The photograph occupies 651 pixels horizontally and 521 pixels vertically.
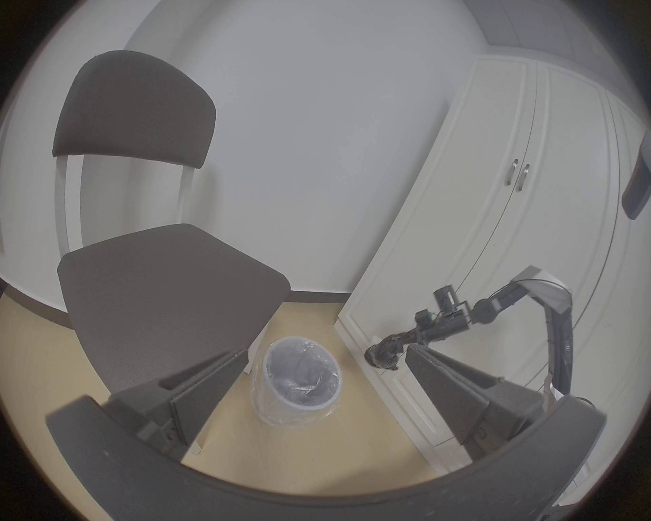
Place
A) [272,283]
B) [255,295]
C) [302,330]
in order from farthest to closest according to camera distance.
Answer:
1. [302,330]
2. [272,283]
3. [255,295]

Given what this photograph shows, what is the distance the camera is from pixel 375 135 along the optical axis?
2.289 ft

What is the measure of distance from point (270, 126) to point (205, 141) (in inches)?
10.62

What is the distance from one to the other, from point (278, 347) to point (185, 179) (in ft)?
1.764

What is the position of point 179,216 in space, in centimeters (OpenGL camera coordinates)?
(-41.7, 13.0, -40.3)

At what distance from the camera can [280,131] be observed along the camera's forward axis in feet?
1.773

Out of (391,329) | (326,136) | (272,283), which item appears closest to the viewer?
(272,283)

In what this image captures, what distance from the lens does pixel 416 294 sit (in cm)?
64.3

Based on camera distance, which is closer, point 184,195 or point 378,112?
point 184,195

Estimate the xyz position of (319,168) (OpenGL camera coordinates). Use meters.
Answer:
(-0.026, 0.398, -0.689)

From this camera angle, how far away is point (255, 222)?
694 mm

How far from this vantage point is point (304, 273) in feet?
3.200

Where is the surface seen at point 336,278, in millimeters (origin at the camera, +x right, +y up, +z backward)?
(74, -109, -1124)

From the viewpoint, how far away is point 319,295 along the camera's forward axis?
1.124 m

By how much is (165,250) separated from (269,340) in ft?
1.952

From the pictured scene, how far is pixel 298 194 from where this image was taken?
0.716m

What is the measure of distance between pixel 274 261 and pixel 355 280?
0.607 meters

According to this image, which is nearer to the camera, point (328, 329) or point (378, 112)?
point (378, 112)

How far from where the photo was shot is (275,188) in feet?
2.160

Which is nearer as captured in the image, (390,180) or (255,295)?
(255,295)

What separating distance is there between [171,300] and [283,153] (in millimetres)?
616

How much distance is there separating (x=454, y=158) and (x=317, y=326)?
3.455 feet

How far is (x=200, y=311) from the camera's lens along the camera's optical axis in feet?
0.716
